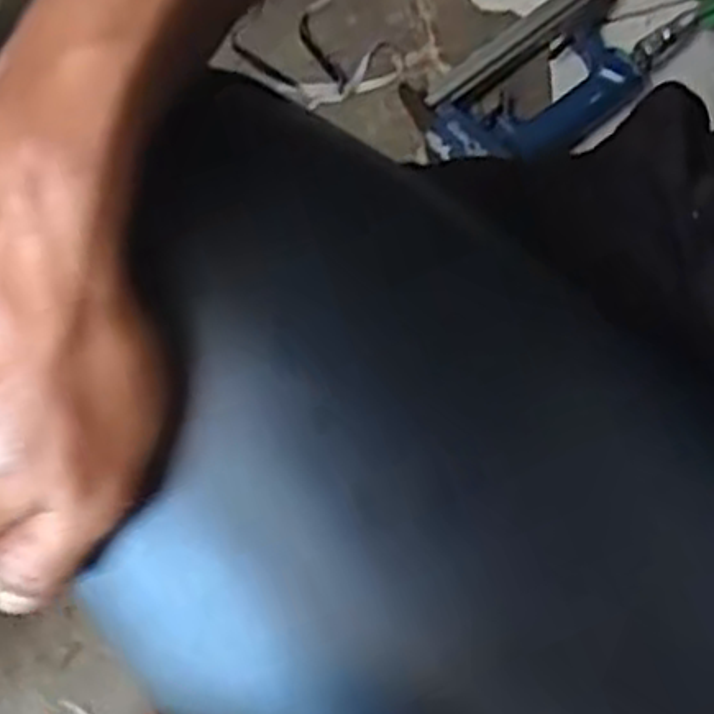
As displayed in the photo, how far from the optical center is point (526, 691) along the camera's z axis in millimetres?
304

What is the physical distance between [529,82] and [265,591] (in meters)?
0.647

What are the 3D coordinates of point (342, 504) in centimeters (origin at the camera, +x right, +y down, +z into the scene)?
(-0.4, 4.3, 30.9)

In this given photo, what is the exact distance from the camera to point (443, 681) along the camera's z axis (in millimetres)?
303

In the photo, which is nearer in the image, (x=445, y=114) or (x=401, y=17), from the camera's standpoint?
(x=445, y=114)

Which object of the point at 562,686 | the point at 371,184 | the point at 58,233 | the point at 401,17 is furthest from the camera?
the point at 401,17

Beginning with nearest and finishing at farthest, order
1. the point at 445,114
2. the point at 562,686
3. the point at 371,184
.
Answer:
the point at 562,686 < the point at 371,184 < the point at 445,114

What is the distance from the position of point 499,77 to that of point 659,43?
12.7 centimetres

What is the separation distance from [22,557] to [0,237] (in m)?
0.092

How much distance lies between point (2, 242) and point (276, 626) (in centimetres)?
12.8

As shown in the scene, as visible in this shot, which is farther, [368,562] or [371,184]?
[371,184]

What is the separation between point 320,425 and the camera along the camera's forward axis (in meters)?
0.310

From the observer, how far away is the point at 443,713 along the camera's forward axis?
0.982 ft

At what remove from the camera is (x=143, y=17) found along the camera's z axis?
284 mm

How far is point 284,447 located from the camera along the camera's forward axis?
0.307 metres

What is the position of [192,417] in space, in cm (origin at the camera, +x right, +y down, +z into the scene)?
(-4.6, 1.7, 30.5)

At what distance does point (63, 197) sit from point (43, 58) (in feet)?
0.127

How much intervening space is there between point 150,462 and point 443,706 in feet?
0.358

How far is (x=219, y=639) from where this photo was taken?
1.019 feet

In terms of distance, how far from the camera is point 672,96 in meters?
0.591

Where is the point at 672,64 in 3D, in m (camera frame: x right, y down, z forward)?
(0.249, -0.229, 0.853)

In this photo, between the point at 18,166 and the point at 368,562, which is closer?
the point at 18,166

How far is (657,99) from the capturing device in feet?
1.944
